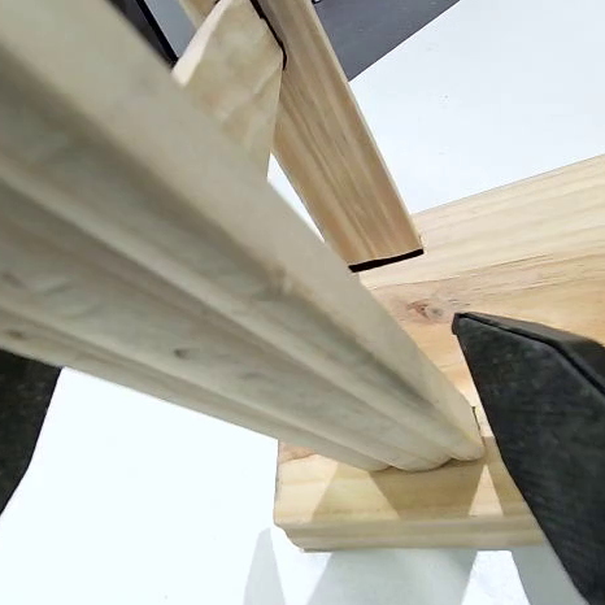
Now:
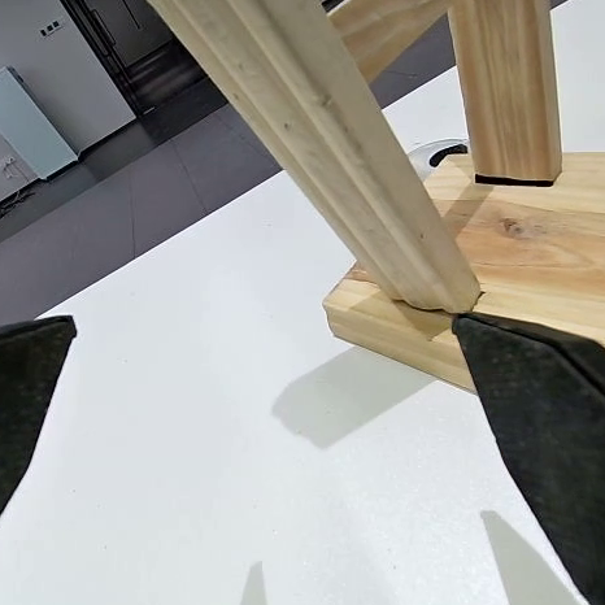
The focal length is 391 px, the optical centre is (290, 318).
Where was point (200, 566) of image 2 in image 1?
out of view
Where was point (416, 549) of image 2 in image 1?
out of view
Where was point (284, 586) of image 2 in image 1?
out of view
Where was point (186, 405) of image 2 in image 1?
[90, 479]
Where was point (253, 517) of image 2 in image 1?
out of view
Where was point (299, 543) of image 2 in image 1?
out of view
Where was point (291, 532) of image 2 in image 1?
out of view
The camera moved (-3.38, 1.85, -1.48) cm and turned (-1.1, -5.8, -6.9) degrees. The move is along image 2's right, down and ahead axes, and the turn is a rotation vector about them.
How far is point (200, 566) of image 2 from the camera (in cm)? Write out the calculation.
In image 1: out of view, so can't triangulate
Depth by eye ≈ 17.1 cm
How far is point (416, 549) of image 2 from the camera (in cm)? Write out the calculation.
In image 1: out of view, so can't triangulate
Depth by eye ≈ 14.1 cm
